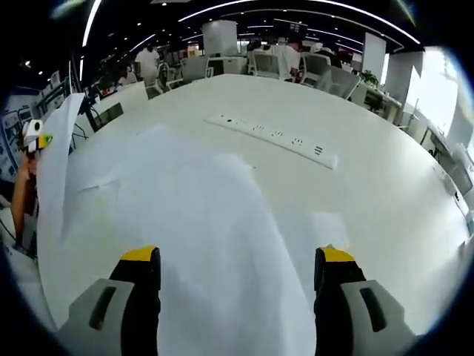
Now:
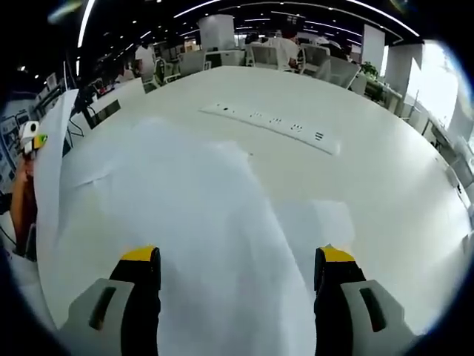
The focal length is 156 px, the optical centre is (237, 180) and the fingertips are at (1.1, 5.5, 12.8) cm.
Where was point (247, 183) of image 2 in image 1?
[250, 194]
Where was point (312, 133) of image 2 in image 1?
[311, 147]
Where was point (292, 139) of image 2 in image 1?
[292, 153]
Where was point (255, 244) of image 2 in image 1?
[255, 251]
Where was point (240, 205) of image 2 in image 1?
[242, 215]
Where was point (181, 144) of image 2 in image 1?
[185, 154]
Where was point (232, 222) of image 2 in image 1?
[235, 230]
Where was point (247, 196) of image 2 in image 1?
[250, 206]
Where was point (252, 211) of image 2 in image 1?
[253, 221]
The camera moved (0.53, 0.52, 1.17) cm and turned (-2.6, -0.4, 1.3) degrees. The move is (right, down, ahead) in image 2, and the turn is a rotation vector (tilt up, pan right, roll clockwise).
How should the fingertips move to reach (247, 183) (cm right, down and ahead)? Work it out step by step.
In image 1: (250, 194)
Lens distortion: small
Without the rotation = (250, 194) rotated by (2.6, 0.4, -1.3) degrees = (251, 187)
Shift in x = 251 − 247 = 4 px, too small to triangulate
Estimated depth ≈ 18.0 cm
Right of the camera = (x − centre x) × depth ÷ focal length = (247 − 237) × 18.0 ÷ 156 = 1.2 cm
Down from the camera = (y − centre y) × depth ÷ focal length = (183 − 180) × 18.0 ÷ 156 = 0.3 cm
From the fingertips = (right, down, depth) − fingertips = (1.2, 0.3, 18.0) − (1.1, 5.5, 12.8) = (0.1, -5.2, 5.2) cm
If I closed now, would that point be between the fingertips? no
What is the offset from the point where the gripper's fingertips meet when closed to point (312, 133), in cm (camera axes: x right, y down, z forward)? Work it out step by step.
In image 1: (311, 147)
Lens distortion: too large to triangulate
Estimated depth ≈ 24.4 cm
Right of the camera ≈ 13.2 cm
Down from the camera ≈ -8.1 cm
From the fingertips = (right, down, depth) − fingertips = (13.2, -8.1, 24.4) − (1.1, 5.5, 12.8) = (12.1, -13.6, 11.6) cm
If I closed now, would that point be between the fingertips? no
